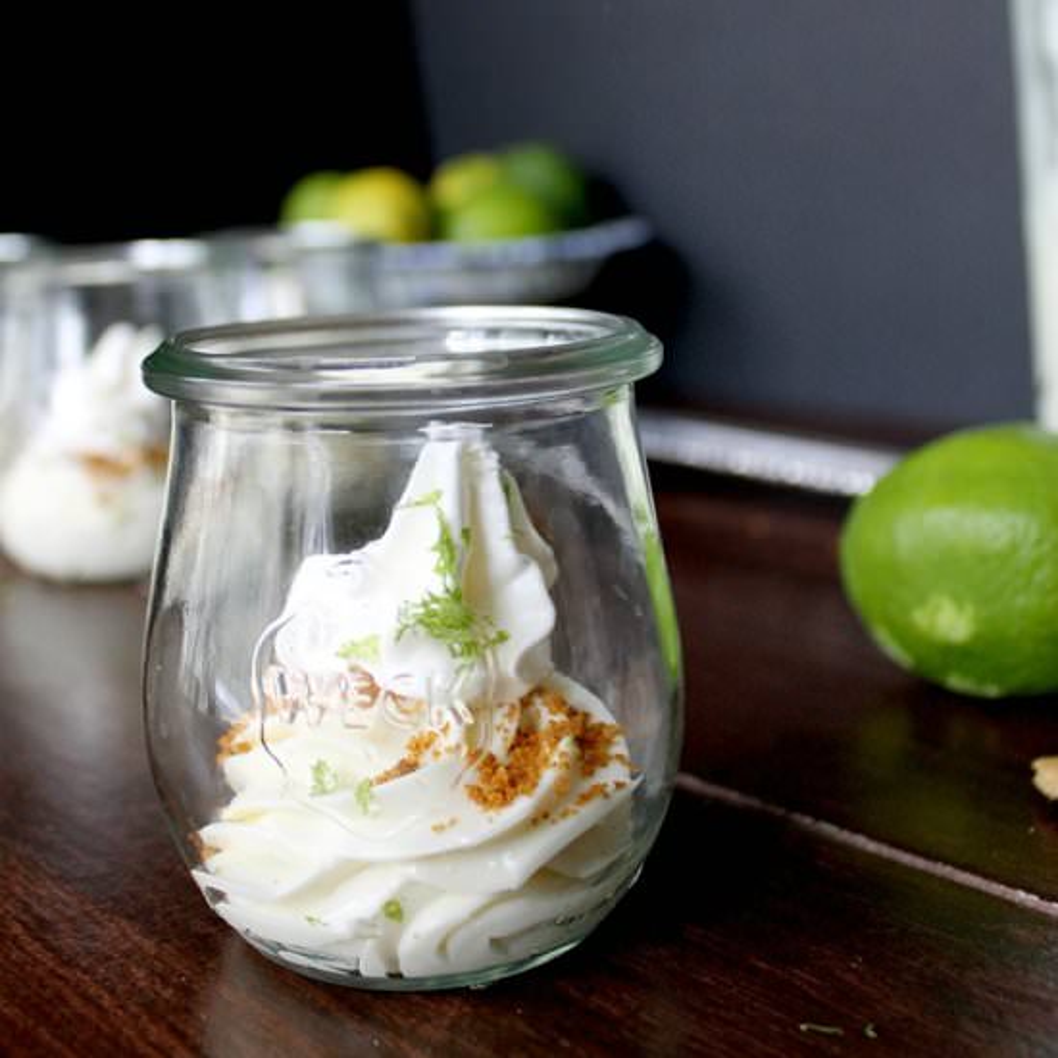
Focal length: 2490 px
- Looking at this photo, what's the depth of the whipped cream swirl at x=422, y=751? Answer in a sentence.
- The range from the camera to the whipped cream swirl at x=422, y=751 is 32.4 cm.
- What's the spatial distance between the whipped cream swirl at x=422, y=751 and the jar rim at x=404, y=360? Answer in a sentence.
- Measured in 3D, the distance from the whipped cream swirl at x=422, y=751 to the jar rim at x=404, y=360 is 5.1 cm.
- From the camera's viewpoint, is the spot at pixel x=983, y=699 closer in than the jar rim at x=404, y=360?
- No.
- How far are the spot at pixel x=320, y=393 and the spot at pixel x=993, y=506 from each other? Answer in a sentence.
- The Euclidean distance from the spot at pixel x=320, y=393 to the spot at pixel x=993, y=506 measures 15.6 cm.
